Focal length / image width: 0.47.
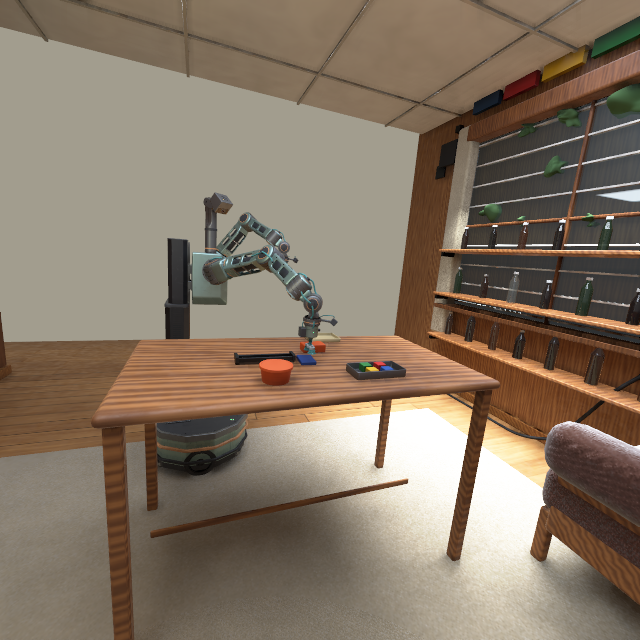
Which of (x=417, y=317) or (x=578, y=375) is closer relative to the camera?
(x=578, y=375)

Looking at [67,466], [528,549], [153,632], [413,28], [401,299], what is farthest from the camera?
[401,299]

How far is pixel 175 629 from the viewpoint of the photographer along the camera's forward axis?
1.035 meters

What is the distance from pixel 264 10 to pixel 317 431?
2.735 m

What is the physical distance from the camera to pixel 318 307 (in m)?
1.177

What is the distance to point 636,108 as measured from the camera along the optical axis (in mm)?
1854

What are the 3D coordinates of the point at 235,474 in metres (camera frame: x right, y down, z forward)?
(-0.466, 0.851, 1.771)

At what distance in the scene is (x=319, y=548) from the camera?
1362 millimetres

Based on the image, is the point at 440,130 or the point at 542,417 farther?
the point at 440,130

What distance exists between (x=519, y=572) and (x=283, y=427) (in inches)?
58.08

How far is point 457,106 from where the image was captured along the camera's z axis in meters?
2.983

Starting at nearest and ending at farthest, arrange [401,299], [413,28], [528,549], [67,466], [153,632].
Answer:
[153,632] < [528,549] < [67,466] < [413,28] < [401,299]

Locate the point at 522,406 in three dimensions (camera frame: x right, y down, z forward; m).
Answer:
(1.597, 0.682, 2.534)

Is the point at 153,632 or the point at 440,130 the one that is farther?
the point at 440,130

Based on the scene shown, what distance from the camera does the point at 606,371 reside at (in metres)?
2.014

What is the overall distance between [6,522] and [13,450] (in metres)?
0.637

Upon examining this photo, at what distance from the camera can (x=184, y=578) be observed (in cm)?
119.6

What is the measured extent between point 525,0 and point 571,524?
2599 millimetres

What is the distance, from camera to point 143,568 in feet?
4.004

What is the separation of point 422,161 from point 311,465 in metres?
3.432

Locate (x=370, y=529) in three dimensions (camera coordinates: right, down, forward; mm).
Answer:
(232, 964, 1479)

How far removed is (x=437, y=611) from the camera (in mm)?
1150

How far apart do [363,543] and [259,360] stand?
952mm
